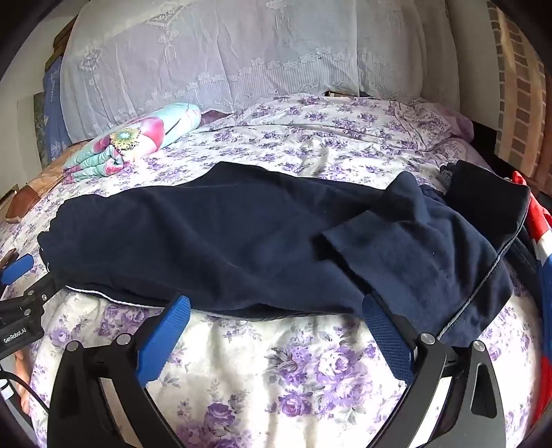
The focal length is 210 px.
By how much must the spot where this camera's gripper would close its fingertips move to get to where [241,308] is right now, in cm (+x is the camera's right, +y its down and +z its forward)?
(-2.6, 1.5, 1.0)

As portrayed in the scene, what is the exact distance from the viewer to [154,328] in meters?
0.07

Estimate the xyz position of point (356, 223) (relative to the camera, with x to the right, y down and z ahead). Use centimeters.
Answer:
(7.4, -1.0, 18.9)

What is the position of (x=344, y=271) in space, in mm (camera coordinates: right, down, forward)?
(51, 28, 157)

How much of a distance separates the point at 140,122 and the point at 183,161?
0.767 ft

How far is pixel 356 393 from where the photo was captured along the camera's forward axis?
3.73 inches

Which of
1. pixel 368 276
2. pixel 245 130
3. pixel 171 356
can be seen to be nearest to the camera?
pixel 171 356

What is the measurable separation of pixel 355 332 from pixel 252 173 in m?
0.22

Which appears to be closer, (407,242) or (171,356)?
(171,356)

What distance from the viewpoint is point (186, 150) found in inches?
20.43

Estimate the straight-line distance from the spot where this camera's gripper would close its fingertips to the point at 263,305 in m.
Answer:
0.02

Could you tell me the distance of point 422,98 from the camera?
1.676 ft

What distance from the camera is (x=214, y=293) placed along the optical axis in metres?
0.14

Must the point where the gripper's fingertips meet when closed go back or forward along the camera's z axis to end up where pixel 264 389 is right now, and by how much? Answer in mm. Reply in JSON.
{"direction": "back", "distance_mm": 28}

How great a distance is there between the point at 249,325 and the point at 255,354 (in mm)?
22

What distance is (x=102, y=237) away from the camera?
0.685 ft

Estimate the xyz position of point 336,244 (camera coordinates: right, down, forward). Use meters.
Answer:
(0.050, 0.008, 0.174)

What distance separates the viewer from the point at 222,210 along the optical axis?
0.23 meters

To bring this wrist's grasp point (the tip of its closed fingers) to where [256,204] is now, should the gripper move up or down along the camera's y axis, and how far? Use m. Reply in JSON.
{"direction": "up", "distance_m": 0.070}

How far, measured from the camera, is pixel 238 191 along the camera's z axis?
254 millimetres

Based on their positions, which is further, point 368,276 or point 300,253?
point 300,253

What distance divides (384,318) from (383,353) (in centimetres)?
1.8

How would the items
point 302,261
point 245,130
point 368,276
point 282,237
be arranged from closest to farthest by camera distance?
point 368,276 → point 302,261 → point 282,237 → point 245,130

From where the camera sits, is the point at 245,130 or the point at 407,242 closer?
the point at 407,242

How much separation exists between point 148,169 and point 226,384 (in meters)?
0.48

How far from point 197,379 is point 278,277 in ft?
0.32

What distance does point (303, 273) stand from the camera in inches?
6.37
